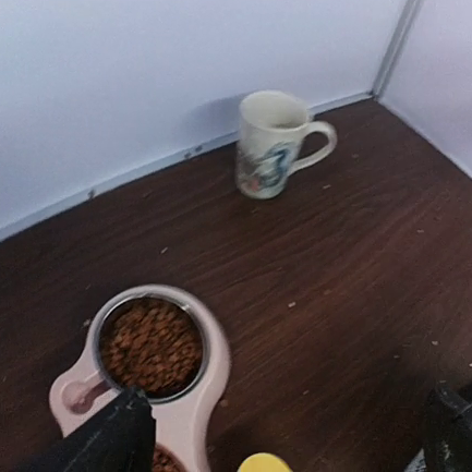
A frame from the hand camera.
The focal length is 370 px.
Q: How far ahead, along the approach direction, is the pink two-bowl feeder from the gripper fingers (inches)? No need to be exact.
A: 5
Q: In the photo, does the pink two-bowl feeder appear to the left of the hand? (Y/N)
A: Y
